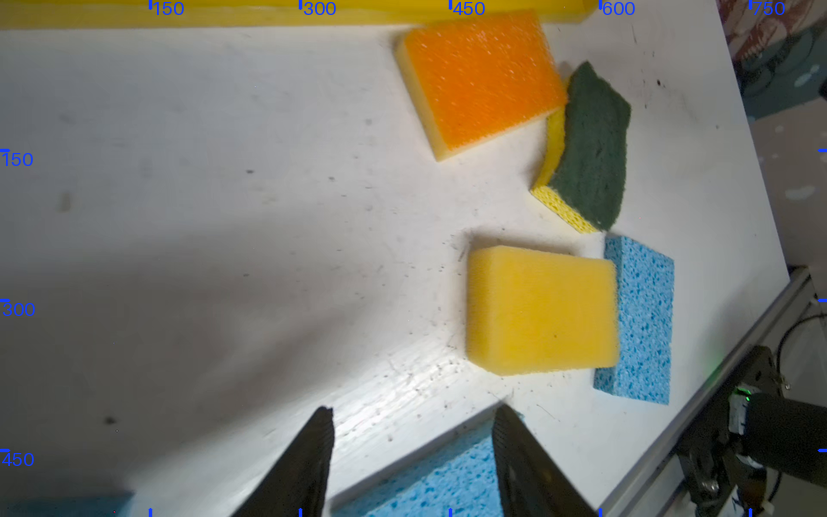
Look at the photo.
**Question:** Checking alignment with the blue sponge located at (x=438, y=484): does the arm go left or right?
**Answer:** Right

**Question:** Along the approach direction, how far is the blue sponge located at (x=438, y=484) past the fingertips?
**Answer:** 24 mm

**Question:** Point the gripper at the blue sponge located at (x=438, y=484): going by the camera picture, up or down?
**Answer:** Down

